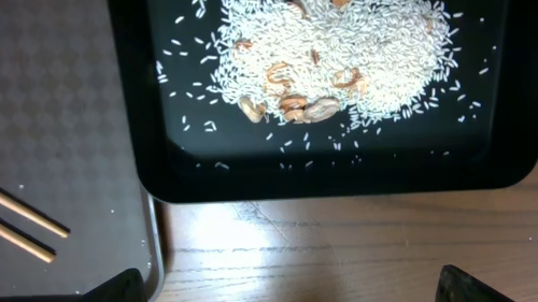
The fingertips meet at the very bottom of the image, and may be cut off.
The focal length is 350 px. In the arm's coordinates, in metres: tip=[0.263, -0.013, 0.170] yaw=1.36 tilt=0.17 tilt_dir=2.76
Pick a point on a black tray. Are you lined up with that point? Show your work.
Black tray: at (525, 140)
Where the gripper would land: (278, 155)
Offset right in the image ≈ 0.172 m
Offset up in the image ≈ 0.017 m
Image right, in the arm's axes = (cos(yaw), sin(yaw)) = (cos(1.36), sin(1.36)) = (0.209, 0.978)
Image up, in the arm's axes = (-sin(yaw), cos(yaw)) = (-0.978, 0.209)
Move = offset right · image right + offset up · image up = 0.172 · (0.209, 0.978) + 0.017 · (-0.978, 0.209) = (0.019, 0.172) m
New position = tip + move = (0.263, -0.013) + (0.019, 0.172) = (0.282, 0.159) m
Distance to move = √(0.019² + 0.172²) = 0.173 m
Lined up (within 0.02 m)? 0.173 ≥ 0.02, so no
